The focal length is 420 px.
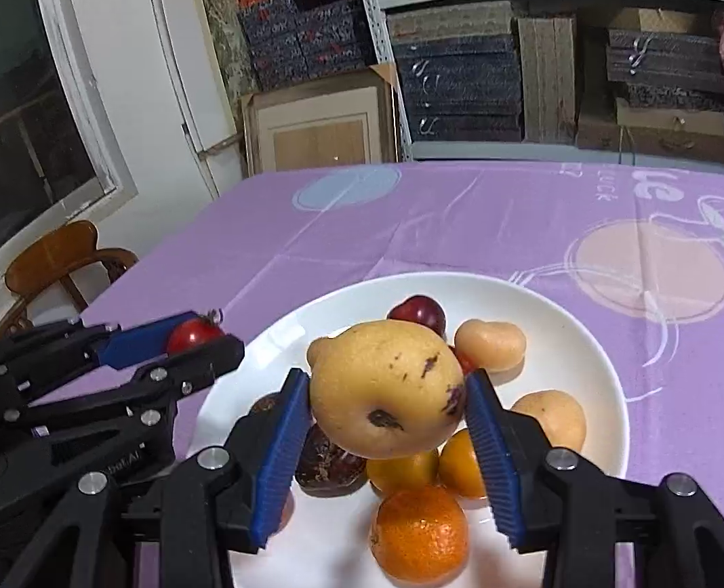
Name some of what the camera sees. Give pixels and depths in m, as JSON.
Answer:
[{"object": "wooden chair", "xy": [61, 264], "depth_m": 0.882}, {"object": "plate", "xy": [590, 346], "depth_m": 0.220}, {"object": "yellow pear", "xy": [386, 398], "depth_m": 0.107}]

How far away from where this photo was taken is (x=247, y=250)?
512mm

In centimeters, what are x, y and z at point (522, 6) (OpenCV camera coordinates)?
(46.8, -85.7, 95.9)

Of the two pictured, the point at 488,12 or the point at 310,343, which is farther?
the point at 488,12

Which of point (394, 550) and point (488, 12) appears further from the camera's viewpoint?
point (488, 12)

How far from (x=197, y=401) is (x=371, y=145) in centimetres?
112.3

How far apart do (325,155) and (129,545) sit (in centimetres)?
141.1

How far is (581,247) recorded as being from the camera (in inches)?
13.96

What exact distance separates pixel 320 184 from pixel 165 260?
0.267 m

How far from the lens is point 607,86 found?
98.1cm

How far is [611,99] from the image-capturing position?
99.0cm

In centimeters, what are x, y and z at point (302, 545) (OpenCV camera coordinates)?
(-3.5, 13.9, 19.9)

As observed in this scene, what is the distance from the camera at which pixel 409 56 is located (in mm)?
1164

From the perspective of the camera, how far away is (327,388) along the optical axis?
0.112 m

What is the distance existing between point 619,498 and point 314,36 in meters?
1.589

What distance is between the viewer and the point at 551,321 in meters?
0.250

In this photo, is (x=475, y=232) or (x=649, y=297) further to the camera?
(x=475, y=232)

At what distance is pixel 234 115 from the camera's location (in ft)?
4.974
